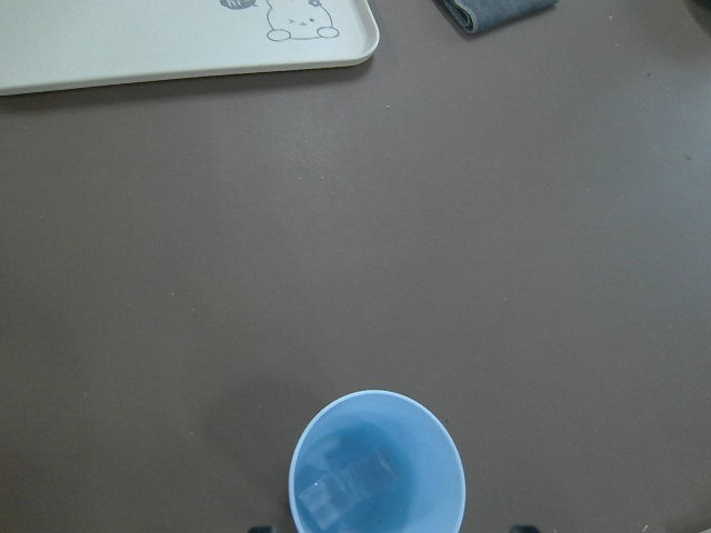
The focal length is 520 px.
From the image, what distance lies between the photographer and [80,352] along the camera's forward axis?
0.288m

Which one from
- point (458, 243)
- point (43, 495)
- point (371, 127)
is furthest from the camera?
point (371, 127)

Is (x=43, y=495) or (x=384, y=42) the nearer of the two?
(x=43, y=495)

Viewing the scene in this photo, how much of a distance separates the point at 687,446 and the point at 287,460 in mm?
269

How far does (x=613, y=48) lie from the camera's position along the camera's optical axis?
1.641 ft

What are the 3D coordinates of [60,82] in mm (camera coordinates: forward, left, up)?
(342, 196, 124)

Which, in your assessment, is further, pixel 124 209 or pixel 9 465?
pixel 124 209

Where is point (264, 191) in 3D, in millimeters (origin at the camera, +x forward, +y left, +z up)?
(354, 62, 54)

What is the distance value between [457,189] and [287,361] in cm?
18.4

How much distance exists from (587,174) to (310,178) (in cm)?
23.1

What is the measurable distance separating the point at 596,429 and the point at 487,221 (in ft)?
0.524

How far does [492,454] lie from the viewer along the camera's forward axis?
31.7 cm

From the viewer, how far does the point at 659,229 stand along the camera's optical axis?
42.0 centimetres

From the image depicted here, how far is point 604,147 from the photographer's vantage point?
444 millimetres

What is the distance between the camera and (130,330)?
11.78 inches

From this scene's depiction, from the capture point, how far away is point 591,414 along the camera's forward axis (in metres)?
0.342

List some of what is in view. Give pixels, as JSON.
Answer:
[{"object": "clear ice cube", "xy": [343, 489]}]

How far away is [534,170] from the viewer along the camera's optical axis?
0.416 metres
